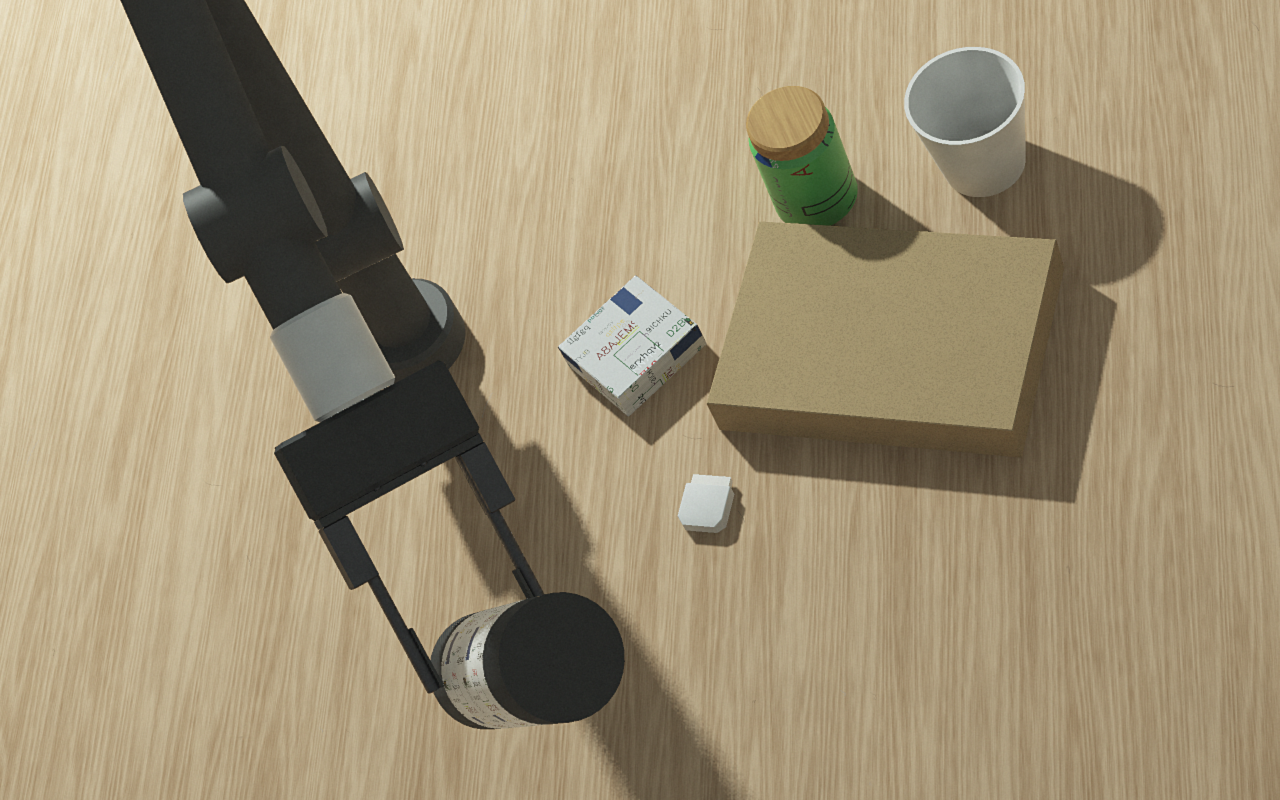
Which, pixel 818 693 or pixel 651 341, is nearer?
pixel 818 693

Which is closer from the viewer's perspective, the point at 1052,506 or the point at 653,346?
the point at 1052,506

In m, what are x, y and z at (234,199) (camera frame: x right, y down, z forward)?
(-0.252, -0.124, 1.690)

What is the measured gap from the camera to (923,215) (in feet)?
6.721

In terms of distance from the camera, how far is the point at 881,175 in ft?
6.821

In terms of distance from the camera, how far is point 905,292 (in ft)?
6.462

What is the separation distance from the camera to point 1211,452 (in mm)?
1876

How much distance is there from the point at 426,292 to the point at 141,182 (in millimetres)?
336

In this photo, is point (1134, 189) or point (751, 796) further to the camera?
point (1134, 189)

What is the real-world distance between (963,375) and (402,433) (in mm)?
431

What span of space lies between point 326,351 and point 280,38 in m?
0.711

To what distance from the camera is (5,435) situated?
219.1 cm

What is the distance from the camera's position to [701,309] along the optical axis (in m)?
2.061

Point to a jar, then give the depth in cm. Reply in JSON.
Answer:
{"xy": [801, 157], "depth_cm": 199.5}

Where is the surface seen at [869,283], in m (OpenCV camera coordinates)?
(0.167, -0.085, 1.983)

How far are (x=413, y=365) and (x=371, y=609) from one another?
194mm

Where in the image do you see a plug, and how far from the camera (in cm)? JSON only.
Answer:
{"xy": [706, 503], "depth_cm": 195.5}

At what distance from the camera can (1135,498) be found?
73.77 inches

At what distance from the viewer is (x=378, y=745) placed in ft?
6.371
